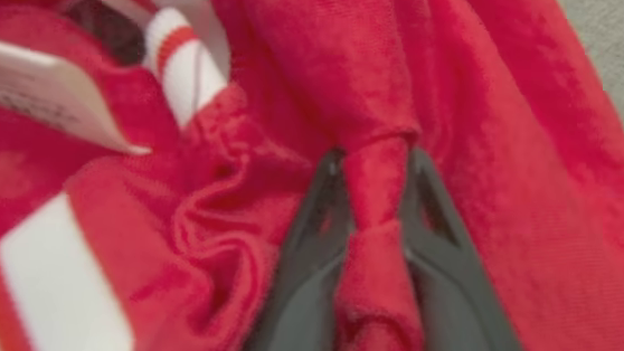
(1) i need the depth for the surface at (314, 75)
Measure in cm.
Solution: 9.0 centimeters
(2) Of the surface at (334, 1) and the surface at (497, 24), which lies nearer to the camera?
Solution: the surface at (334, 1)
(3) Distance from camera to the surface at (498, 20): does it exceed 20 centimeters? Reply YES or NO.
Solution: NO
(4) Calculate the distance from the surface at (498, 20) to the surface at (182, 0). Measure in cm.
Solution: 6.3 centimeters
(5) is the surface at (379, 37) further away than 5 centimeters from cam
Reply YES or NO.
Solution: YES
